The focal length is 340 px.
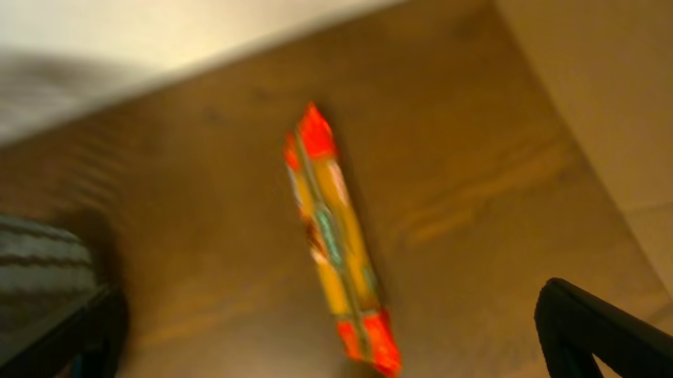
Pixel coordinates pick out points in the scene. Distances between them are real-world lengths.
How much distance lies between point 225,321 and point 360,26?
1.489ft

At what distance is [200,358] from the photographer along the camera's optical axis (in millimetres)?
417

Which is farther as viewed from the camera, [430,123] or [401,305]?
[430,123]

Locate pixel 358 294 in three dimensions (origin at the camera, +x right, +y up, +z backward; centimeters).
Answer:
(2.7, -11.8, -37.4)

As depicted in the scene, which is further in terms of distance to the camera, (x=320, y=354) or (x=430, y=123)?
(x=430, y=123)

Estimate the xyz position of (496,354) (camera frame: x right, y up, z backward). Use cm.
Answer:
(19.7, -20.1, -40.7)

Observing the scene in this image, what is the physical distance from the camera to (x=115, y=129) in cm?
48.7

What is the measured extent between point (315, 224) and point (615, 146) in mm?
418

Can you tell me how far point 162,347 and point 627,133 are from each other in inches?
26.48

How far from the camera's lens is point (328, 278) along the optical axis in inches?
15.67

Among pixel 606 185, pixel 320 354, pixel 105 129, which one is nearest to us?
pixel 320 354

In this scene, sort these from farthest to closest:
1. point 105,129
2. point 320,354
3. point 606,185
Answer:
point 105,129, point 606,185, point 320,354

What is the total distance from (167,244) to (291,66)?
11.89 inches

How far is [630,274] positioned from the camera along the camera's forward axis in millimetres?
422

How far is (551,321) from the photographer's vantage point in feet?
0.286

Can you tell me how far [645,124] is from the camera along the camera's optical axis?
462 mm

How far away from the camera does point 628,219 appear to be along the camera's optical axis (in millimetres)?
436

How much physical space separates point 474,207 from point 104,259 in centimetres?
49.3

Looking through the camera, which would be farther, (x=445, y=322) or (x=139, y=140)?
(x=139, y=140)

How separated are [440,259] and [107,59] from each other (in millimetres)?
500

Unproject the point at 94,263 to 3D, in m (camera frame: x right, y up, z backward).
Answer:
(-0.298, -0.094, -0.421)

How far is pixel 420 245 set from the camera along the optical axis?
0.438m

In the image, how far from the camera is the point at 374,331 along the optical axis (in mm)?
354
